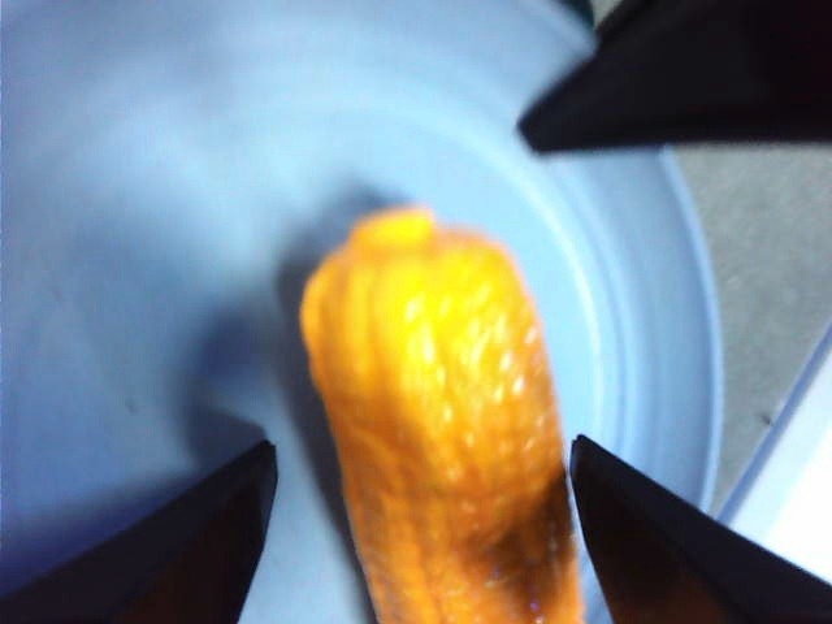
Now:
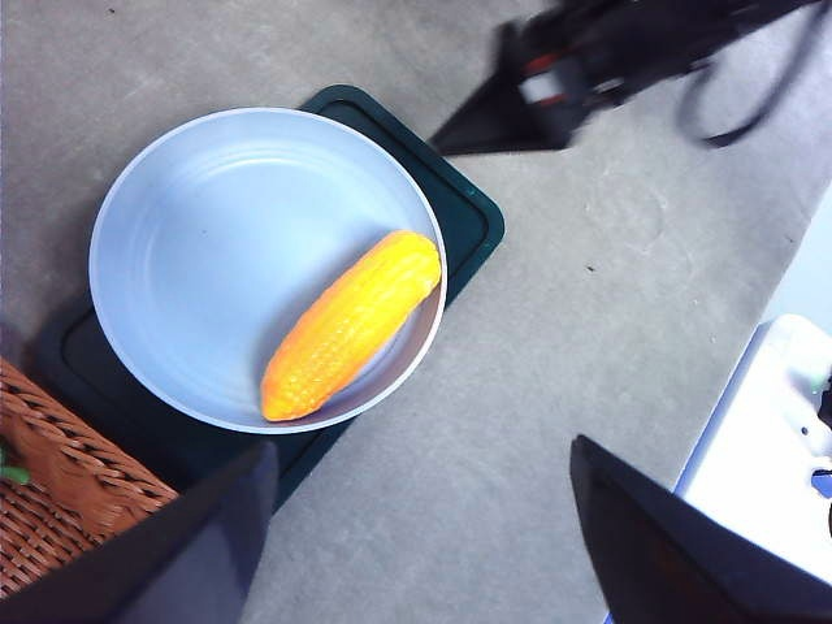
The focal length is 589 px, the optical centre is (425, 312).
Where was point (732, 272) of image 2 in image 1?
out of view
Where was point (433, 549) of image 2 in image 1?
hidden
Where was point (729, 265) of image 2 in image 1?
out of view
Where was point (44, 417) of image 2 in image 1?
out of view
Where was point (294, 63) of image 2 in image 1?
out of view
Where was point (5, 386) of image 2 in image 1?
out of view
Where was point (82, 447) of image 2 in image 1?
out of view
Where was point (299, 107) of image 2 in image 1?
out of view
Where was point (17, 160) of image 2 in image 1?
out of view
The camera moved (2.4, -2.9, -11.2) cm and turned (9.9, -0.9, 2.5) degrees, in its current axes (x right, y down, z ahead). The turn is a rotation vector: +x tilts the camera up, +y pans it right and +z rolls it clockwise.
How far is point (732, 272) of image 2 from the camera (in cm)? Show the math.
In image 1: out of view, so can't triangulate
Estimated depth ≈ 46.6 cm
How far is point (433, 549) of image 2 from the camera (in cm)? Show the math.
In image 1: hidden, so can't triangulate
Estimated depth ≈ 35.1 cm
